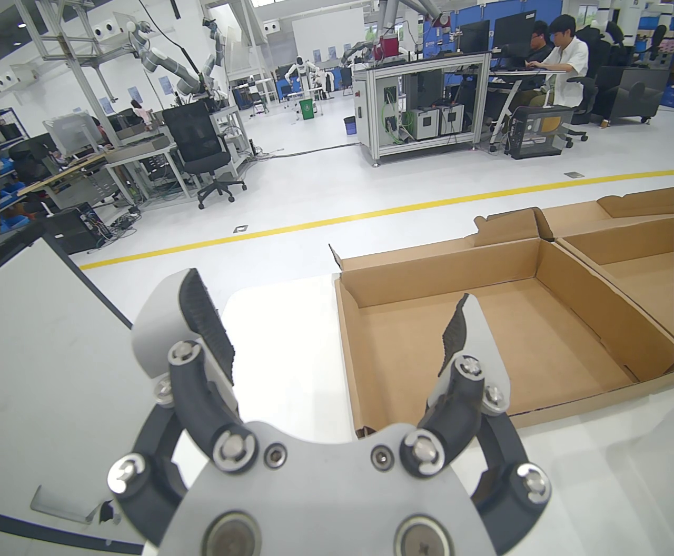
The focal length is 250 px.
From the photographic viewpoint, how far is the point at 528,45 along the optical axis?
2.126 meters

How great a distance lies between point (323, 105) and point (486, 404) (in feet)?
23.768

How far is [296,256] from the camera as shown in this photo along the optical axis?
1.841 meters

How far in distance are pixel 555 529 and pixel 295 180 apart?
3.221 metres

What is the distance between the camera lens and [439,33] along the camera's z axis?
2839 millimetres

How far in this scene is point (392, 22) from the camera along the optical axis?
240.2 centimetres

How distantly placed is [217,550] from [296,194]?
2.849 metres

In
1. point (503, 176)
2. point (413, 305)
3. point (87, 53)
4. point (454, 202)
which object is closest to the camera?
point (413, 305)

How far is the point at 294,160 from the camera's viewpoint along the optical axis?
368.5 centimetres

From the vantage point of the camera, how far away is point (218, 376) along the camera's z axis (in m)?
0.084

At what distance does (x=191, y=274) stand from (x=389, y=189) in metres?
2.548

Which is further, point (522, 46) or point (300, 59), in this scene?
point (300, 59)

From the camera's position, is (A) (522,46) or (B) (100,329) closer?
(B) (100,329)

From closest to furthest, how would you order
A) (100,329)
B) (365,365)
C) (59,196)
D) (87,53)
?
(365,365)
(100,329)
(59,196)
(87,53)

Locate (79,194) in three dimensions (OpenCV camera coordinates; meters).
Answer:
(-2.946, -1.038, 2.786)

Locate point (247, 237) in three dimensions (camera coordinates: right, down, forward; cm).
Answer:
(-70.4, -38.1, 218.0)

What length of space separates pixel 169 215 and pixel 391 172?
8.555 ft

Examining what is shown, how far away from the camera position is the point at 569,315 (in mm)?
324

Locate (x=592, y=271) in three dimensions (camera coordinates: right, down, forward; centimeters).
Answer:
(33.0, -1.3, 29.3)

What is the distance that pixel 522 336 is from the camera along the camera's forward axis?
0.316m

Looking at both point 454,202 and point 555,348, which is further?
point 454,202

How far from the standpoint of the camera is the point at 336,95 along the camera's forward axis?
19.617ft

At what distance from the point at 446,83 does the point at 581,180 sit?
2492 millimetres
